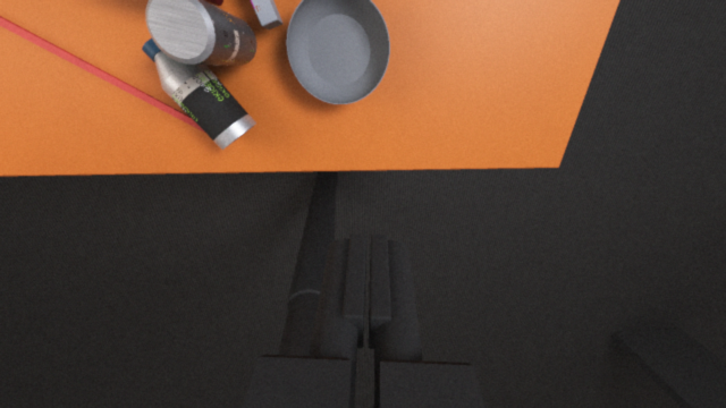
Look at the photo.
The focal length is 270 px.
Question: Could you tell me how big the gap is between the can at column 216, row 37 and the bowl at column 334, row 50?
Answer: 43 mm

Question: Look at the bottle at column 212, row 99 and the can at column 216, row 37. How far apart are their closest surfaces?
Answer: 16 mm

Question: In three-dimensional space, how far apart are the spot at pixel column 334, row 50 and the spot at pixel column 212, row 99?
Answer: 161 mm

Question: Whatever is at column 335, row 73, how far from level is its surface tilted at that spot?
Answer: 0 deg

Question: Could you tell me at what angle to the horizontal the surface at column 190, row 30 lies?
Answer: 0 deg

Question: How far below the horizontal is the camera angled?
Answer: 62 deg

